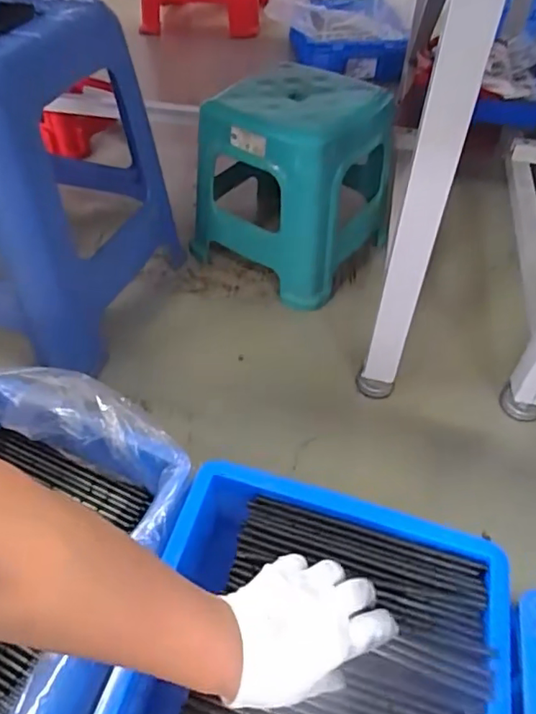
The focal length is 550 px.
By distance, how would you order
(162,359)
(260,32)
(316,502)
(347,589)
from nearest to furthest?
1. (347,589)
2. (316,502)
3. (162,359)
4. (260,32)

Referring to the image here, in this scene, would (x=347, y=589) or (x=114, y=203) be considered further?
(x=114, y=203)

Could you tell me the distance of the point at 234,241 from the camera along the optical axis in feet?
2.986

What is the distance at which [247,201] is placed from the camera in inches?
40.75

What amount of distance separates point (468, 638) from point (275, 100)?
69.4 cm

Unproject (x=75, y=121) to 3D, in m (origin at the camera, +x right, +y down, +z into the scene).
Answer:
(-0.419, -0.514, 1.154)

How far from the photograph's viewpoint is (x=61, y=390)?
2.157ft

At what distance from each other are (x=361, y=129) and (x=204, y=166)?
0.251m

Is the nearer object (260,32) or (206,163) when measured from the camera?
(206,163)

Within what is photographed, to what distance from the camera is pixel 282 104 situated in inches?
30.77

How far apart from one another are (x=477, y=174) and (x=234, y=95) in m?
0.546

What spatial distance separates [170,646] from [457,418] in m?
0.551

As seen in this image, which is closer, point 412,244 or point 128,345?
point 412,244

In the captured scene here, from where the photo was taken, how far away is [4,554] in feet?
0.837

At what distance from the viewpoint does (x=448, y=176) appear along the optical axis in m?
0.537

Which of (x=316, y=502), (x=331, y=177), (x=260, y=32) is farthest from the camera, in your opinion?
(x=260, y=32)

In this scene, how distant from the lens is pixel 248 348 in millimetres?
843

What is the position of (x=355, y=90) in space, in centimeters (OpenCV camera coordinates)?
(13.2, -40.6, 82.2)

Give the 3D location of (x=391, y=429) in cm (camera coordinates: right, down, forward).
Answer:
(17.0, 9.9, 79.3)

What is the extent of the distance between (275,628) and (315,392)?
1.333ft

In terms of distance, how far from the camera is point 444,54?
45.6 cm

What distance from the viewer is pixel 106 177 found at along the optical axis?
914mm

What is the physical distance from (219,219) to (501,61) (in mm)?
628
